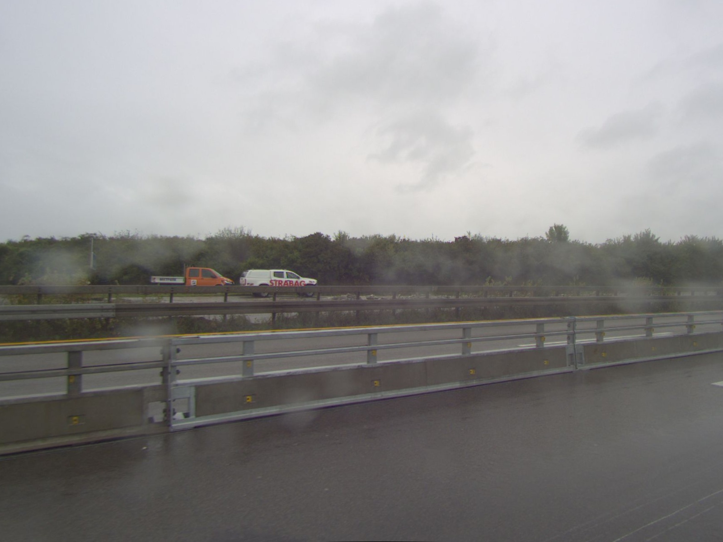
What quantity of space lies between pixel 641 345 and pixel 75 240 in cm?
5194

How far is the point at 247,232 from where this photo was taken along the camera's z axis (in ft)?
150

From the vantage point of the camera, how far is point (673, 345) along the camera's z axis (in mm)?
8824

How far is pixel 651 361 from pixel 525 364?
318cm

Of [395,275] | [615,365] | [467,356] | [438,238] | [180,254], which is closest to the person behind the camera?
[467,356]

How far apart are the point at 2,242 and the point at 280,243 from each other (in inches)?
1077

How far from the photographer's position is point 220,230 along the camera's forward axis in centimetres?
4759

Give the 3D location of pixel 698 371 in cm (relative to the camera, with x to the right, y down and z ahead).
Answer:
(688, 198, 874)

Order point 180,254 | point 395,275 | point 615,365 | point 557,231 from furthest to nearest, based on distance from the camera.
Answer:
point 557,231, point 395,275, point 180,254, point 615,365

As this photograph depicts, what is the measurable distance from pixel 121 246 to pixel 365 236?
79.4 ft

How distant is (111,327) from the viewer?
1075cm

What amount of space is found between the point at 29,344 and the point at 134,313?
224cm

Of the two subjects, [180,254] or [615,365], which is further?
[180,254]

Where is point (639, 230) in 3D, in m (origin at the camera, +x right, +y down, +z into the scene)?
(41.43, -5.80, 64.39)

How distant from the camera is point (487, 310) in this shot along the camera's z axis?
1658 centimetres

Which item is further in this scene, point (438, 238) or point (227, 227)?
point (438, 238)

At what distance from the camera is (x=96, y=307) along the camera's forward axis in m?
10.5

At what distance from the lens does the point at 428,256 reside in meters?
46.4

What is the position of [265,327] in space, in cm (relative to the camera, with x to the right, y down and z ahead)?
(-260, 148, 1221)

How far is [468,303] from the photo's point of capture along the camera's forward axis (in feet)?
51.0

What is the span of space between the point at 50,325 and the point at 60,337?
0.68 meters

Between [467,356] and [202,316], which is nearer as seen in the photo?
[467,356]

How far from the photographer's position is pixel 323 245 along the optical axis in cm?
4655
